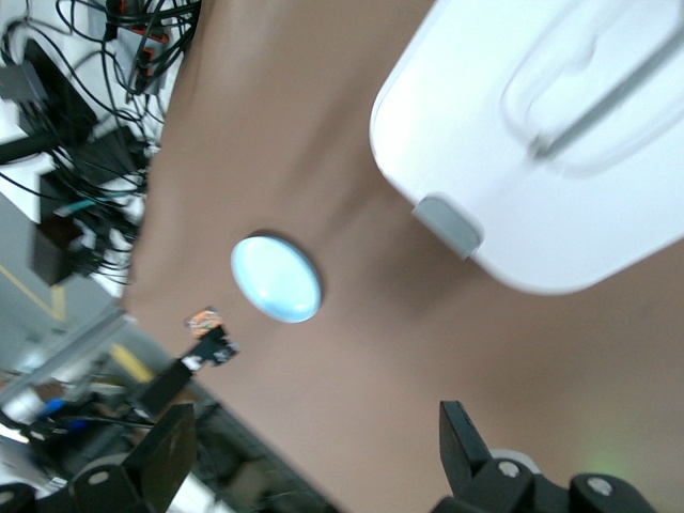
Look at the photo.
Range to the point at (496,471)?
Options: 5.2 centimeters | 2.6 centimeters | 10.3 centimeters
10.3 centimeters
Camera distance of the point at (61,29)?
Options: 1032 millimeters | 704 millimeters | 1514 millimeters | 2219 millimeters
704 millimeters
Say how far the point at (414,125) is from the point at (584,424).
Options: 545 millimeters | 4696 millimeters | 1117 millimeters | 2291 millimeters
545 millimeters
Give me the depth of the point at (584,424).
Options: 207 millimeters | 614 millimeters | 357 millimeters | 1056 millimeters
614 millimeters
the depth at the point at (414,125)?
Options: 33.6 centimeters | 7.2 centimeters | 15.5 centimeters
33.6 centimeters
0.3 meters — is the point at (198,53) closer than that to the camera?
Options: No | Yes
No
